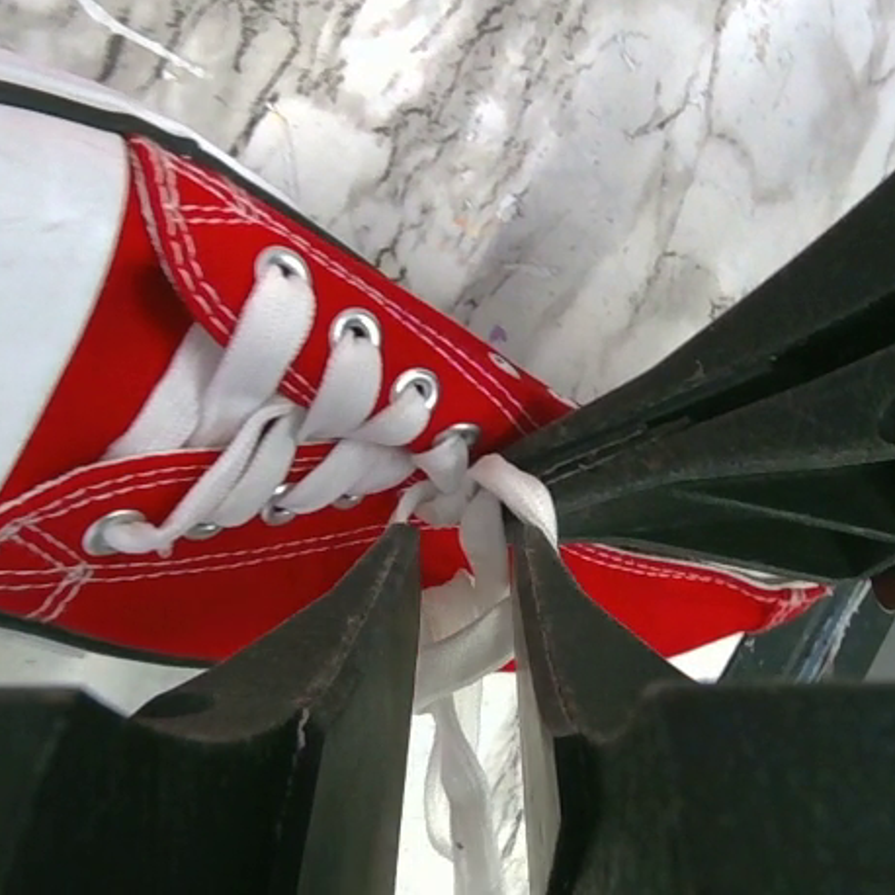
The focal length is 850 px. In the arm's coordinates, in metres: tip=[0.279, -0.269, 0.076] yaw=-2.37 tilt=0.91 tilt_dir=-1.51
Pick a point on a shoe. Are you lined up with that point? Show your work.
Shoe: pixel (57, 391)
Going straight down, the gripper lands at: (398, 514)
Gap right in the image ≈ -0.059 m
Gap up in the image ≈ 0.031 m
Image right, in the arm's axes = (cos(yaw), sin(yaw)) = (cos(-2.37), sin(-2.37)) = (-0.717, -0.697)
Image up, in the arm's axes = (-sin(yaw), cos(yaw)) = (0.697, -0.717)
Move = gap right × image right + gap up × image up = -0.059 × (-0.717, -0.697) + 0.031 × (0.697, -0.717) = (0.064, 0.019) m
New position = tip + move = (0.279, -0.269) + (0.064, 0.019) = (0.343, -0.250) m
Distance to move = √(0.064² + 0.019²) = 0.067 m
Lined up (within 0.02 m)? 0.067 ≥ 0.02, so no
